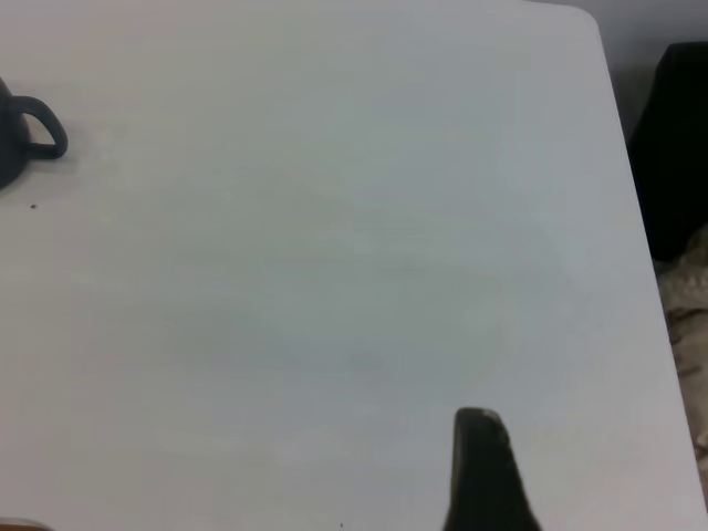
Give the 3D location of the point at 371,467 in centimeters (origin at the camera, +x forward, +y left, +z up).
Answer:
(47.5, -1.6, -13.8)

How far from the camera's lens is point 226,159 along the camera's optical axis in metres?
0.602

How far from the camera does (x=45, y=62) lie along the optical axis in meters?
0.642

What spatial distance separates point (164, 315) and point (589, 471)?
335 millimetres

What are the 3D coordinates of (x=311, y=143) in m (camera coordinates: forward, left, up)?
(0.620, 0.034, 0.118)

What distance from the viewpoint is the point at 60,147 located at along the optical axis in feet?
1.895

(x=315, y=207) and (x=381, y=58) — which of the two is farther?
(x=381, y=58)

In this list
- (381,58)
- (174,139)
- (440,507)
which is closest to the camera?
(440,507)

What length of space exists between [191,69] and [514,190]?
32.9cm

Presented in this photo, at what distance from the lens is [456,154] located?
0.627 metres

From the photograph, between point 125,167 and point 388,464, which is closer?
point 388,464

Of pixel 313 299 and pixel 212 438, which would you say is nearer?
pixel 212 438

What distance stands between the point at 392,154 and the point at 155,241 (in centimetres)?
22.6

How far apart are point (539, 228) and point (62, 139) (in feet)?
1.368

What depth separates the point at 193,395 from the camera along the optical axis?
49.1 centimetres

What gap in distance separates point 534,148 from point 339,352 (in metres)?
0.283

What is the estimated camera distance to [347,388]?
0.503 metres

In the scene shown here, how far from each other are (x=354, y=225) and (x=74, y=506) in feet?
0.981

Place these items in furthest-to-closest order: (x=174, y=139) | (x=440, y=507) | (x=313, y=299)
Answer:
1. (x=174, y=139)
2. (x=313, y=299)
3. (x=440, y=507)

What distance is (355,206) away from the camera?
0.588m

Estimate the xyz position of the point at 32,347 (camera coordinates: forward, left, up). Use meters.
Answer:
(0.499, 0.232, -0.057)

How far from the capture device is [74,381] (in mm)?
489

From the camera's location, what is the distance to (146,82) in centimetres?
64.0
